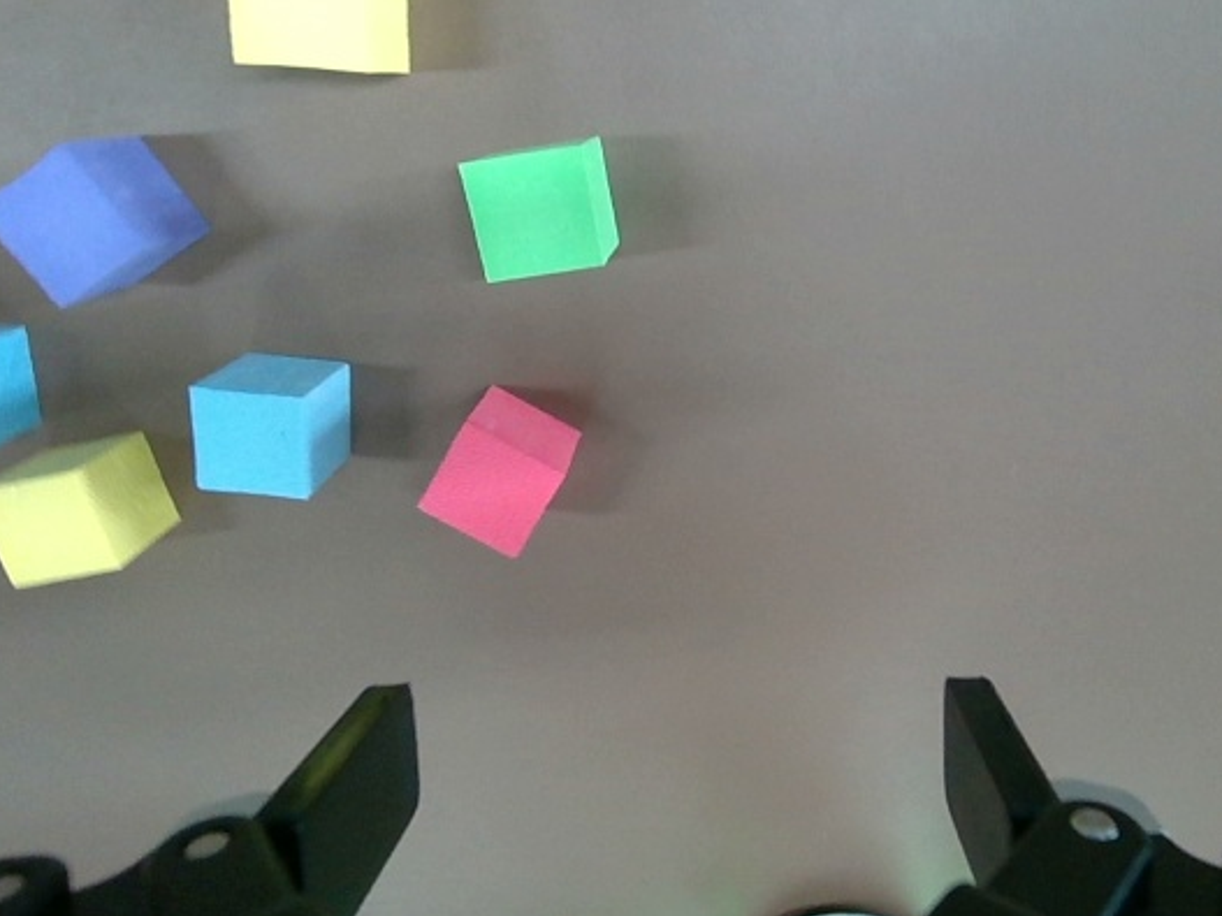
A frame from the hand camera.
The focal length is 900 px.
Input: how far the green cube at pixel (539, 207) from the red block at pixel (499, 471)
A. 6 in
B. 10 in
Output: A
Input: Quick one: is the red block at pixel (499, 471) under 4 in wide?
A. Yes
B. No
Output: A
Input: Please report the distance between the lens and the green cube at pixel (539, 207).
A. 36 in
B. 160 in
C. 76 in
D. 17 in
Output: D
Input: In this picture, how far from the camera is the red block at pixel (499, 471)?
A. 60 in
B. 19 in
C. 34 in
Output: B
